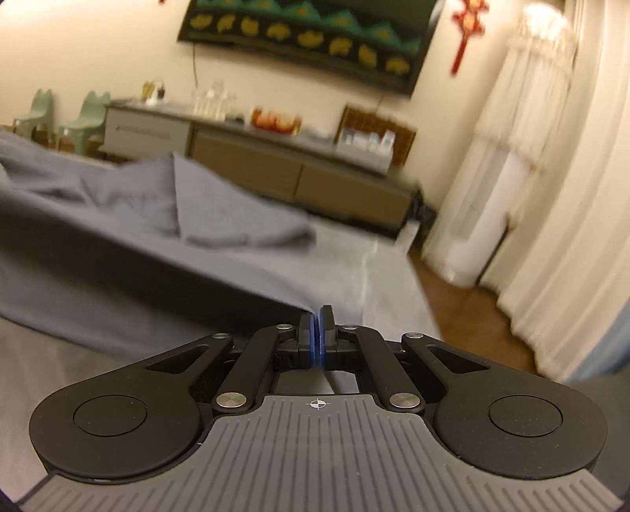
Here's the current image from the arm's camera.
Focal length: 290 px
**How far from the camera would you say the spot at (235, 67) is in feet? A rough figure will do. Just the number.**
5

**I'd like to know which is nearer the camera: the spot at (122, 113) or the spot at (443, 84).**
spot at (122, 113)

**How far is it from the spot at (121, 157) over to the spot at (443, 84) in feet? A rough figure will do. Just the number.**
6

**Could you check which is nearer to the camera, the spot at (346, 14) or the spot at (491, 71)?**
spot at (346, 14)

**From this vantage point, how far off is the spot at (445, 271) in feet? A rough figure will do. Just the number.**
5

